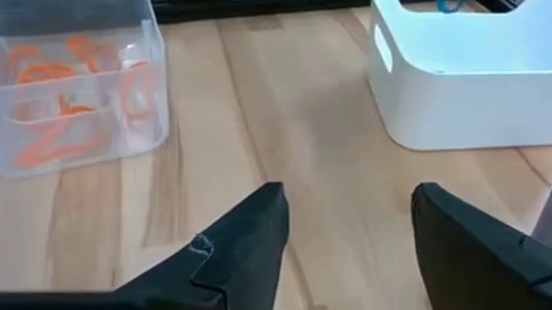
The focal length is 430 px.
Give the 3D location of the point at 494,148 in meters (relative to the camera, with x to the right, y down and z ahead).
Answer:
(0.184, -0.005, 0.346)

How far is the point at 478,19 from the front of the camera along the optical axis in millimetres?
400

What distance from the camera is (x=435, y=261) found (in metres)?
0.089

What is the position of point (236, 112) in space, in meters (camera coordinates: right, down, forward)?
(-0.033, -0.037, 0.374)

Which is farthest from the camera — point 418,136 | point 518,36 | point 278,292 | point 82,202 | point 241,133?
point 518,36

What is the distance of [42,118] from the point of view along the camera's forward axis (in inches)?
11.30

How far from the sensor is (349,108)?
379 millimetres

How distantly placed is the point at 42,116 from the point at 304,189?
179 millimetres

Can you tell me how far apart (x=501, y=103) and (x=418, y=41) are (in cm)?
13.2

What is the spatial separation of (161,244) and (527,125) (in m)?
0.288

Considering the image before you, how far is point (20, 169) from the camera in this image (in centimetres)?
31.5

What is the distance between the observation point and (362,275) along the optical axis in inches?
10.46

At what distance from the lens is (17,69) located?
1.314 feet

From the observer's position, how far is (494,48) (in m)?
0.415

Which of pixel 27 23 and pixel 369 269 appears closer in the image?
pixel 369 269

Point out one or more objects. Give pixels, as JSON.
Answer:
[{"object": "white basket", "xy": [502, 67]}]

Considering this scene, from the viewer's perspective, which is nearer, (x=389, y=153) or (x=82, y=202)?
(x=82, y=202)

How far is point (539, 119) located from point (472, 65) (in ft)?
0.397
